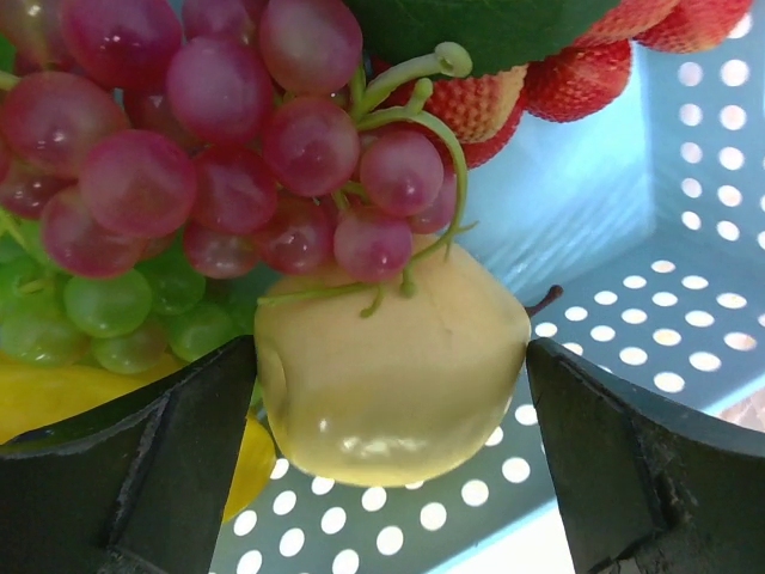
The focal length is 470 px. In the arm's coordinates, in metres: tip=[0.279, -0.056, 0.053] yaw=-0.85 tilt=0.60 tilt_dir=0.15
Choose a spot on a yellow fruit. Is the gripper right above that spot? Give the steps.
Yellow fruit: pixel (386, 400)
Where the gripper would land: (391, 347)
Error right in the picture ≈ -0.012 m
Error up in the picture ≈ 0.006 m (measured parallel to the ground, though from here the point appears below the landing spot)
Picture right, in the arm's axes = (cos(yaw), sin(yaw)) = (cos(-0.85), sin(-0.85)) = (0.660, -0.751)
Picture up, in the arm's axes = (-sin(yaw), cos(yaw)) = (0.751, 0.660)
Move = error right · picture right + error up · picture up = -0.012 · (0.660, -0.751) + 0.006 · (0.751, 0.660) = (-0.003, 0.013) m
Goal = tip + move = (0.279, -0.056) + (-0.003, 0.013) = (0.276, -0.043) m
Distance to move = √((-0.003)² + 0.013²) = 0.013 m
Lined up (within 0.02 m)? 0.013 < 0.02, so yes
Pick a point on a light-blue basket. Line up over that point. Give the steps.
Light-blue basket: pixel (630, 206)
Where the gripper would land: (391, 347)
Error right in the picture ≈ 0.126 m
Error up in the picture ≈ 0.030 m
Picture right, in the arm's axes = (cos(yaw), sin(yaw)) = (cos(-0.85), sin(-0.85)) = (0.660, -0.751)
Picture up, in the arm's axes = (-sin(yaw), cos(yaw)) = (0.751, 0.660)
Move = error right · picture right + error up · picture up = 0.126 · (0.660, -0.751) + 0.030 · (0.751, 0.660) = (0.106, -0.075) m
Goal = tip + move = (0.279, -0.056) + (0.106, -0.075) = (0.385, -0.131) m
Distance to move = √(0.106² + (-0.075)²) = 0.130 m
Already lined up (within 0.02 m)? 0.130 ≥ 0.02, so no
